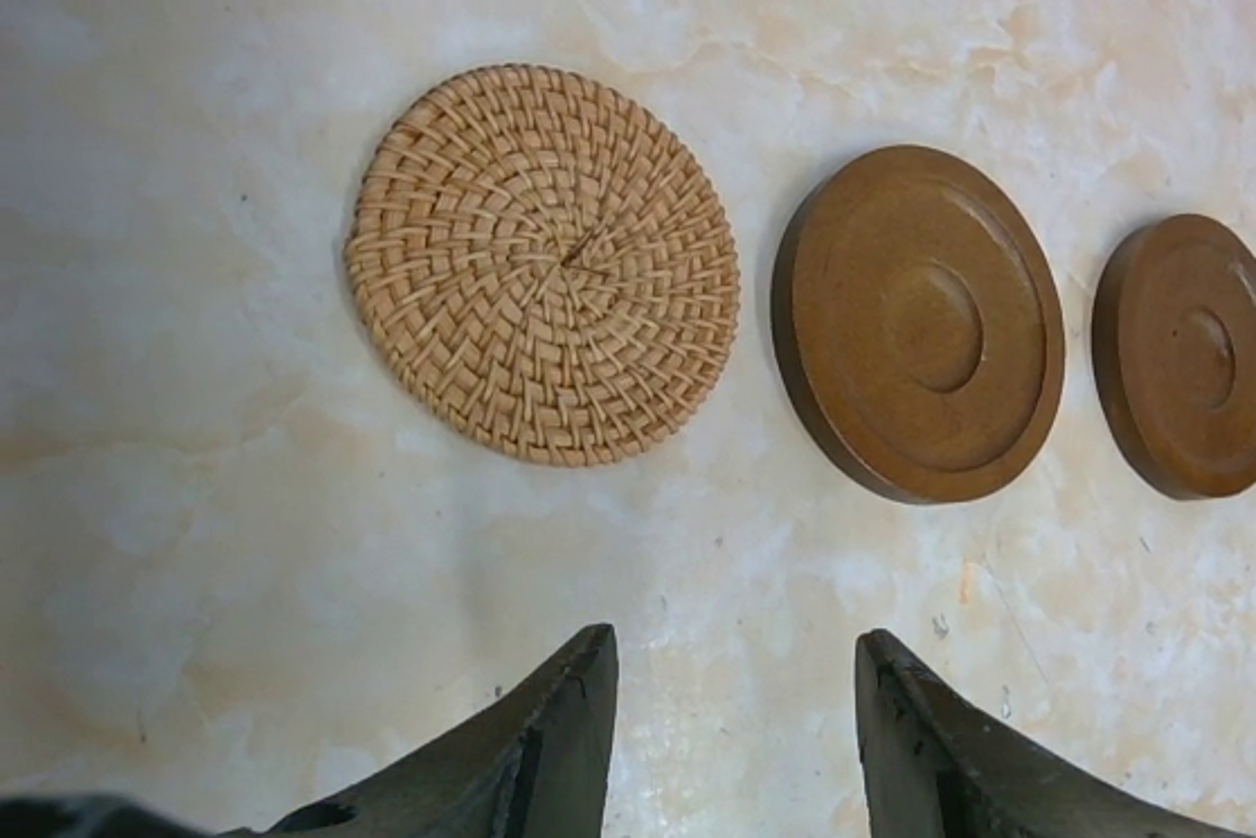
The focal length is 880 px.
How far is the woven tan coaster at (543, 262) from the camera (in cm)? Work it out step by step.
True size ≈ 9.5 cm
Opposite edges: (369, 165), (721, 366)
Size in pixels = √((721 - 369)² + (366 - 165)²) = 405 px
Distance = focal length · true size / size in pixels = 880 · 9.5 / 405 = 20.6 cm
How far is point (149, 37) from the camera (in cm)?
17.9
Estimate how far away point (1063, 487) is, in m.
0.306
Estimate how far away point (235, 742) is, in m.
0.181
